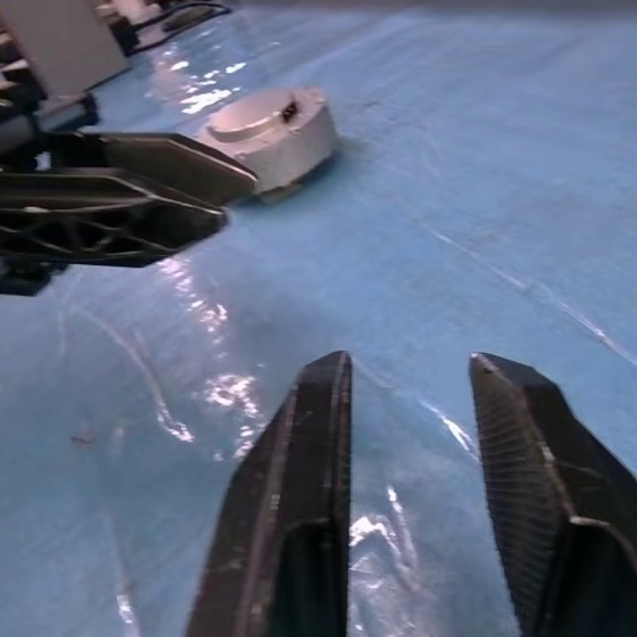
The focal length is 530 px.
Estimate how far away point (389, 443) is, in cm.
16.9
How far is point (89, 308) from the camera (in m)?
0.303
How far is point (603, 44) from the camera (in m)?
0.355
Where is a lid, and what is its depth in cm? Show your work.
Position in the image: (247, 114)
Edge pixels: (210, 132), (294, 97)
Span in pixels = sqrt((294 - 210)^2 + (132 - 97)^2) = 91 px
Real span ≈ 5.5 cm
Distance from the camera = focal length * real span / span in pixels = 530 * 5.5 / 91 = 32.0 cm
